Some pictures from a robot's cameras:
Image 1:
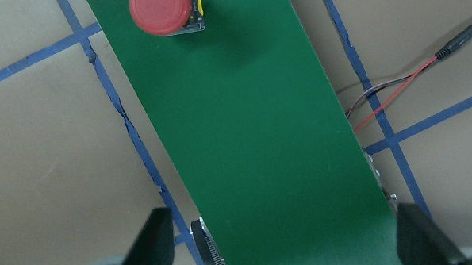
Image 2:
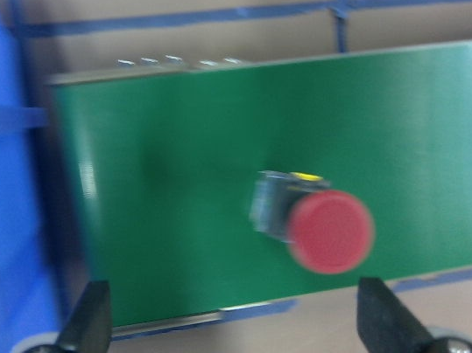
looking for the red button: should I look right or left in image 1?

Left.

